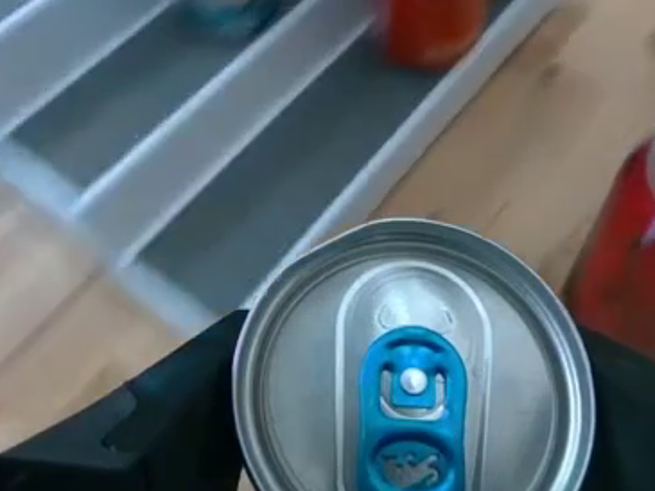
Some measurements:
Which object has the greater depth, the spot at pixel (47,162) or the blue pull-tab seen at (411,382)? the spot at pixel (47,162)
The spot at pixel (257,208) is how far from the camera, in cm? 30 cm
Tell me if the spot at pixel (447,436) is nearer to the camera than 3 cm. no
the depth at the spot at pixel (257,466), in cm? 8 cm
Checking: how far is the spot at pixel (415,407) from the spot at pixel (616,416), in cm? 3 cm
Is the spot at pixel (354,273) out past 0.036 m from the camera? yes
